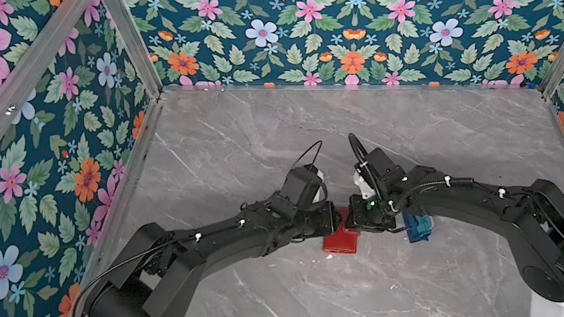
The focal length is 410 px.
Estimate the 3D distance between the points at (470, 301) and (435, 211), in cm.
32.2
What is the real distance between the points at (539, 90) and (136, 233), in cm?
117.3
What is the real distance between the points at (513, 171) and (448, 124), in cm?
20.8
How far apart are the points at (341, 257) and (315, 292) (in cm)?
9.2
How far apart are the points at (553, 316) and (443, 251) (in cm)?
35.1
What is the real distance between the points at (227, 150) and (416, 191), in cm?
60.1
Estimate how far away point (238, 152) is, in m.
1.10
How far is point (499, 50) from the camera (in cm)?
116.6
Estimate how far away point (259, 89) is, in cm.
124.9
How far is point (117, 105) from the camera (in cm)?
109.0
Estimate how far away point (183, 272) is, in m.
0.46
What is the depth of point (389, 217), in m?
0.81
